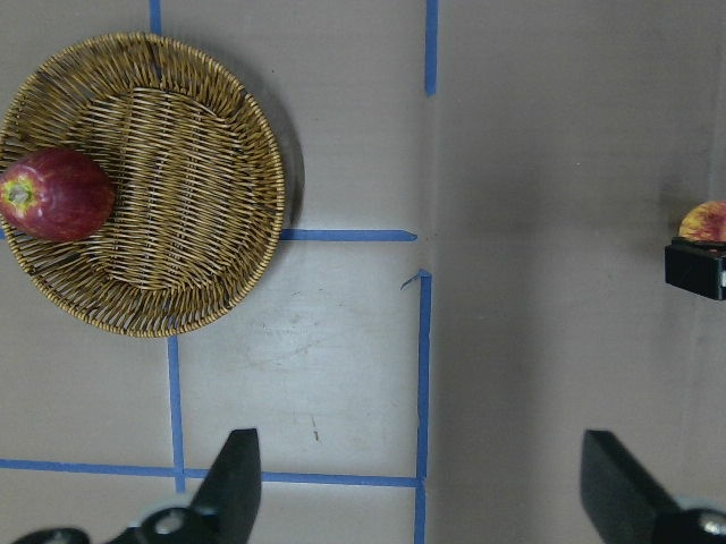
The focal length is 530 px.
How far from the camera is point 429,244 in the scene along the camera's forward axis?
1.546ft

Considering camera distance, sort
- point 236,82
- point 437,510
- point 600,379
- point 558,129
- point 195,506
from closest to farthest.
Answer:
point 195,506, point 236,82, point 558,129, point 600,379, point 437,510

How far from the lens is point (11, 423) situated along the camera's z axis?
52.8 centimetres

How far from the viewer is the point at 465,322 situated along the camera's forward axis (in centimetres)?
48.1

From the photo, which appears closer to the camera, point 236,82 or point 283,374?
point 236,82

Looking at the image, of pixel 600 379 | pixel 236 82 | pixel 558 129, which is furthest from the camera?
pixel 600 379

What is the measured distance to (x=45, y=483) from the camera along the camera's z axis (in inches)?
21.14

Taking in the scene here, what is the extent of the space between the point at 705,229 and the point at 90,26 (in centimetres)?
54.0

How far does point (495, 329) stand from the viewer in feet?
1.57

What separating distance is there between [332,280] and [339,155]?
0.11 m

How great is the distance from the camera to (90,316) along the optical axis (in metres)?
0.46

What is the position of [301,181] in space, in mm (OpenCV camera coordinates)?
(-63, -79, 469)

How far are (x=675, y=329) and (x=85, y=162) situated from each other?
524 mm

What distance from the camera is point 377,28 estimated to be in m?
0.44

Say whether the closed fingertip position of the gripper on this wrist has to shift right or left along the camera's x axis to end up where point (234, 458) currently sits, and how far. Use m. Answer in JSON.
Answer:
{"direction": "left", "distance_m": 0.043}

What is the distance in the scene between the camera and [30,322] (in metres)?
0.51

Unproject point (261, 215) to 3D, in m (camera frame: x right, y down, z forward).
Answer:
(-0.096, -0.048, 0.459)

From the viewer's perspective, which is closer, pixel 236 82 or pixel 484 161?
pixel 236 82

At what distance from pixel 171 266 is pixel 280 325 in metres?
0.11

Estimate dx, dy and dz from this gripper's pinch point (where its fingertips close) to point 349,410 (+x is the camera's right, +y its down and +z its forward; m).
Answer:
(-0.033, 0.094, 0.343)

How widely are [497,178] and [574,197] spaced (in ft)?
0.22

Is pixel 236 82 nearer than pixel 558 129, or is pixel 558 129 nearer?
pixel 236 82

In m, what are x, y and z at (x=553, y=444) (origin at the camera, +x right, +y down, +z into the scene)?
(0.169, 0.162, 0.495)

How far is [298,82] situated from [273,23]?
0.05m

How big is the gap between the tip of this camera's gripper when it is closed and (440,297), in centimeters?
32.3

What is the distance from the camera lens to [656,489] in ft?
0.36

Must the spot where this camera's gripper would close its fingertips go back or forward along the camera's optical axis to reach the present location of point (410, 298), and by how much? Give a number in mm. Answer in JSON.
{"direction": "forward", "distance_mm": 321}
